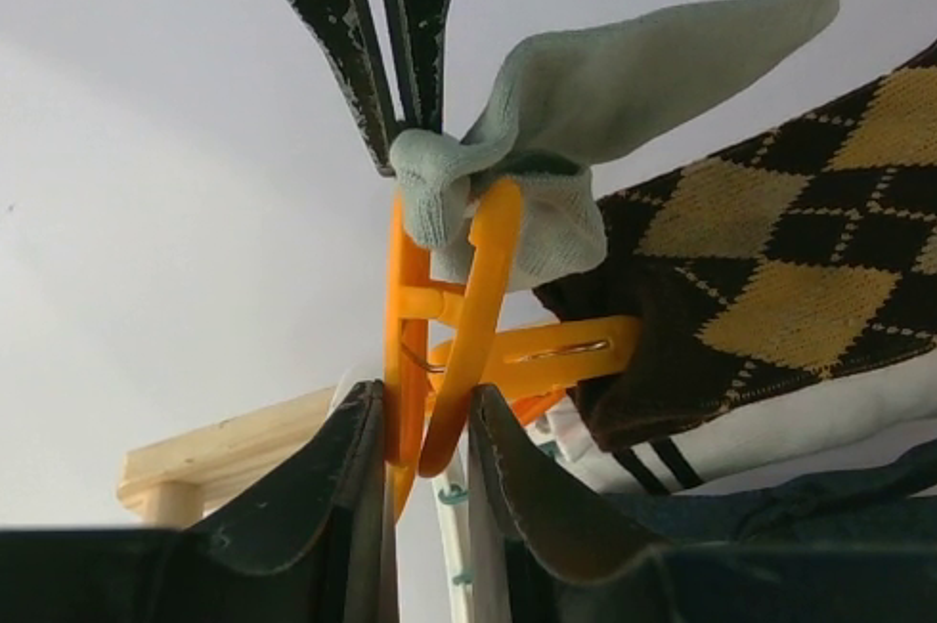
So if I just push forward from here, do I pass within 1 cm of the orange clip near 461,297? Yes or no? no
Figure out whether the grey sock near 605,85 lies left or right of the hand. The answer is right.
How far must you still advance to be level with the orange clip near 461,297? The orange clip near 461,297 is 1.3 cm ahead.
Compute the depth of the grey sock near 605,85 in camera coordinates. Estimated at 14.1 cm.
